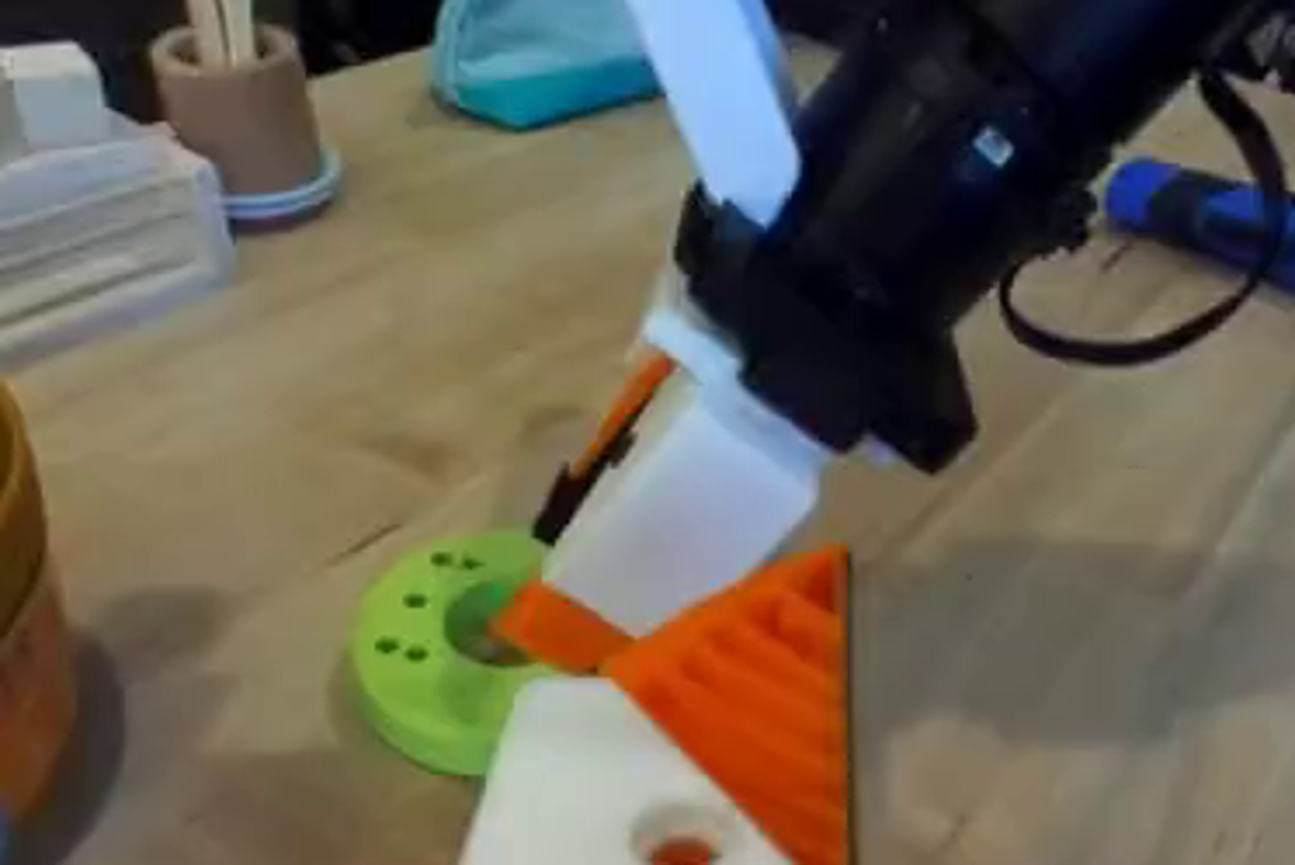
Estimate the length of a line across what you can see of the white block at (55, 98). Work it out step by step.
Actual size ≈ 3.6 cm
Opposite edges: (40, 46), (68, 143)
Size in pixels = √((68 − 40)² + (143 − 46)²) = 101 px
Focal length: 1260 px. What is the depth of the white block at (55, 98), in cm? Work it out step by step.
Depth = focal length × actual size ÷ size in pixels = 1260 × 3.6 ÷ 101 = 44.9 cm
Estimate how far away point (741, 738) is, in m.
0.125
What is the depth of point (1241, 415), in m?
0.548
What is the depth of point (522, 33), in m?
0.662
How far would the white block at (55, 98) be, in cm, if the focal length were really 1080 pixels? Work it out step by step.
Depth = focal length × actual size ÷ size in pixels = 1080 × 3.6 ÷ 101 = 38.5 cm
